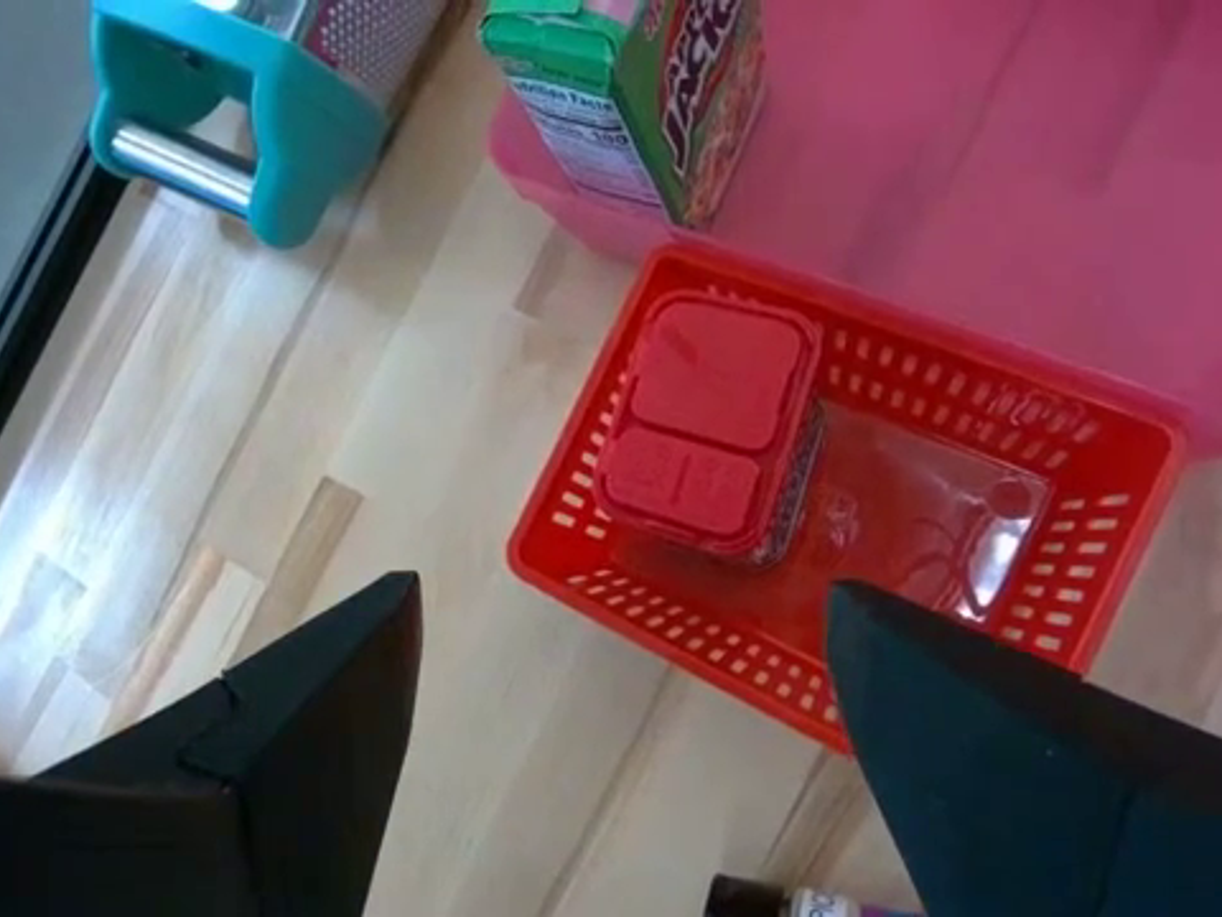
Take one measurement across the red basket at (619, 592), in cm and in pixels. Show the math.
Physical span ≈ 15.0 cm
Opposite edges: (587, 383), (1108, 626)
Span in pixels = √((1108 - 587)² + (626 - 383)²) = 575 px
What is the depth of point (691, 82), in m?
0.246
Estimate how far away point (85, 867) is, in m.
0.042
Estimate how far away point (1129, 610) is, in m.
0.247
